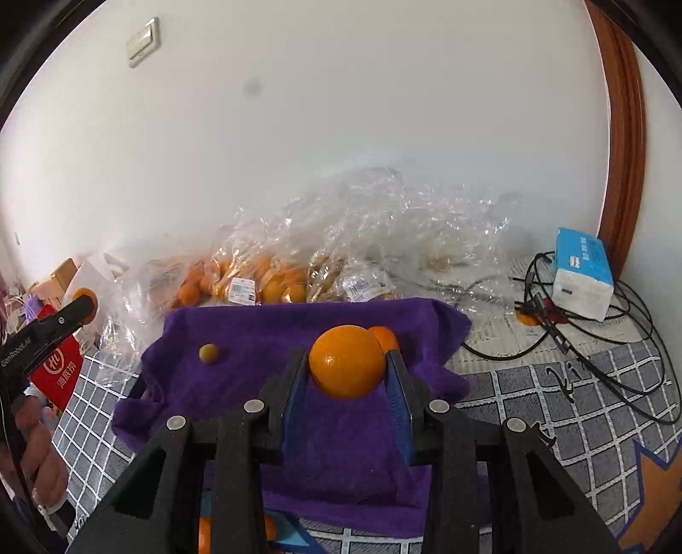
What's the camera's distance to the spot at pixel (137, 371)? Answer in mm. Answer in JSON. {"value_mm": 277}
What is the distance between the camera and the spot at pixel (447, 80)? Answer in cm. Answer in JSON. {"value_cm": 24.7}
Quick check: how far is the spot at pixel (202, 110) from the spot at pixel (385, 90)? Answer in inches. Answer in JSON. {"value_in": 11.2}
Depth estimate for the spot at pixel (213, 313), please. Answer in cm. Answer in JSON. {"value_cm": 31.4}
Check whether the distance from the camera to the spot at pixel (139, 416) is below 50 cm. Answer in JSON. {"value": true}
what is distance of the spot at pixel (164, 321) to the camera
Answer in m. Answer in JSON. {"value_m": 0.318}
